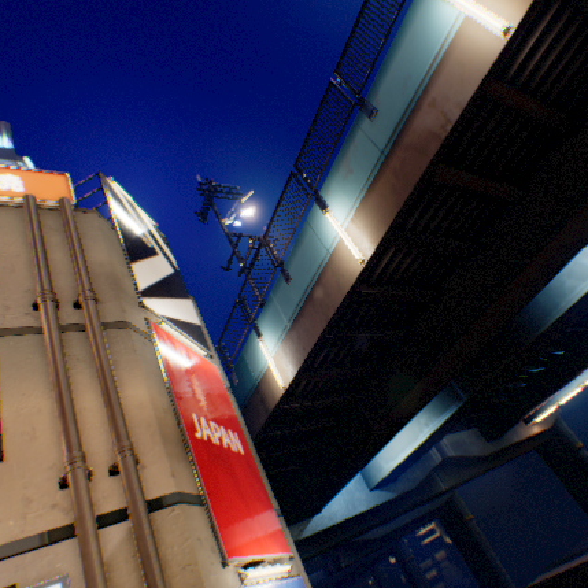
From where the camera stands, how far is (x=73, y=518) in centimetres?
520

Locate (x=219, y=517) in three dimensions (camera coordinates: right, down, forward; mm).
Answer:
(-1023, 3209, 6259)

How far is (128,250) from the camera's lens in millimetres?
9416

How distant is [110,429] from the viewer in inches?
241

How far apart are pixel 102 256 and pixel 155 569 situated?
216 inches

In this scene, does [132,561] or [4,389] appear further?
[4,389]

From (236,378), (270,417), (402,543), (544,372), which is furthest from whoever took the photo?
(402,543)

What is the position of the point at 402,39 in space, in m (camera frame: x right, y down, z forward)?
(2.25, -5.14, 8.96)

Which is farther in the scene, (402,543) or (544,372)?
(402,543)

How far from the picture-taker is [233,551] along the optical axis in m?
6.03

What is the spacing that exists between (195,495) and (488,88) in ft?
27.0

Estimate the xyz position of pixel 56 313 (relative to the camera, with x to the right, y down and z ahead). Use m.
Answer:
(-3.38, 0.31, 6.74)

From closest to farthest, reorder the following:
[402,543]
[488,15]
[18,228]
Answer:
[488,15] < [18,228] < [402,543]

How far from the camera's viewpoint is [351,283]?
10.5 metres

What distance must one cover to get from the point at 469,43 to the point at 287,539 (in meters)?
9.58

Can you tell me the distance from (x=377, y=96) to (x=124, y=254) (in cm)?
628

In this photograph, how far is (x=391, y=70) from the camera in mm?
9223

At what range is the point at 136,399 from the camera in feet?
21.5

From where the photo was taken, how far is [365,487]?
23.0 metres

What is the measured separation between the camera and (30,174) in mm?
9088

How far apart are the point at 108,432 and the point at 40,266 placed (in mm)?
2919

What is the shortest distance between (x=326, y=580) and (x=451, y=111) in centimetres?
6302

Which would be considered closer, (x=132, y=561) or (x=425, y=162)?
(x=132, y=561)
